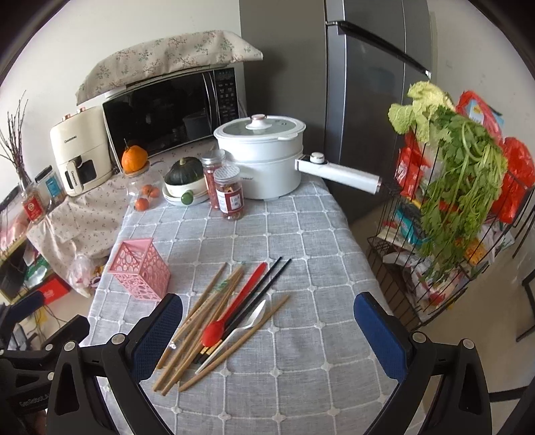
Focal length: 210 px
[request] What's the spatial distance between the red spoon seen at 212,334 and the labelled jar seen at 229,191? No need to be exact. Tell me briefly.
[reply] 289 mm
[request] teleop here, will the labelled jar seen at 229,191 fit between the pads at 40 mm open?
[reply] nope
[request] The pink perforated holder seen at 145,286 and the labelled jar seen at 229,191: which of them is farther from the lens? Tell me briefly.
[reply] It would be the labelled jar.
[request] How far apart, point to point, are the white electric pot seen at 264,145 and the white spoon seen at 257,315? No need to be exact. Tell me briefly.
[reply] Approximately 335 mm.
